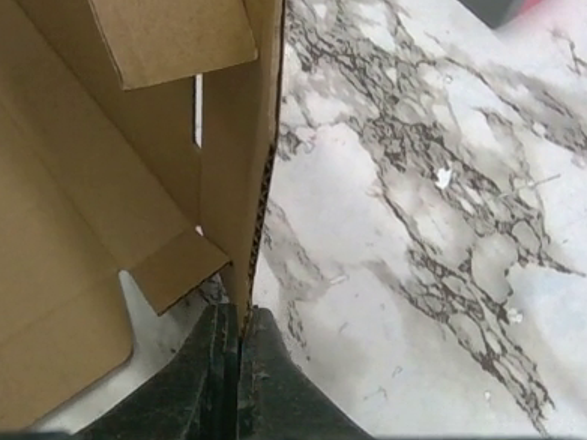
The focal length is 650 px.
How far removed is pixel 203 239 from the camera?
0.211 metres

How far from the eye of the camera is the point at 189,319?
0.672 ft

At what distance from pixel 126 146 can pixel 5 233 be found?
0.051 metres

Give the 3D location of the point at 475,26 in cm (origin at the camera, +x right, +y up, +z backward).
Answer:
(7.5, 8.0, -27.6)

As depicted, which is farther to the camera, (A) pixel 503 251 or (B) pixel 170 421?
(A) pixel 503 251

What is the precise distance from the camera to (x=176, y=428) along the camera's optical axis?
0.257 ft

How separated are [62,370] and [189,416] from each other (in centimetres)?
12.5

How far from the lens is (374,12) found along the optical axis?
0.274m

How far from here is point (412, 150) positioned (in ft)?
0.800

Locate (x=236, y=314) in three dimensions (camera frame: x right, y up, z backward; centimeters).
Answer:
(-1.2, -2.0, -13.6)

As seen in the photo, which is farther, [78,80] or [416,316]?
[78,80]

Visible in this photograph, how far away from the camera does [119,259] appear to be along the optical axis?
0.690 feet

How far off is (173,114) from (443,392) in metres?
0.117

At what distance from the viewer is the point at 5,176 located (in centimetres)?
21.9

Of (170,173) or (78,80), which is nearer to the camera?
(170,173)

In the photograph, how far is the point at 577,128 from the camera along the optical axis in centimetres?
25.7

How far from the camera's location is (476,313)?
217mm

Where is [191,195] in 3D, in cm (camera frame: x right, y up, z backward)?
(-3.2, 0.7, -20.1)

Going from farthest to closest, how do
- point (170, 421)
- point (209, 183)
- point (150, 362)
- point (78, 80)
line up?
point (78, 80), point (150, 362), point (209, 183), point (170, 421)

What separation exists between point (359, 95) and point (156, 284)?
4.26 inches

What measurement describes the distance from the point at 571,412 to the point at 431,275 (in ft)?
0.197

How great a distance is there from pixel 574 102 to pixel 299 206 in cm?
12.2

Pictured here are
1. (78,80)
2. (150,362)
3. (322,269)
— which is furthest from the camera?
(78,80)
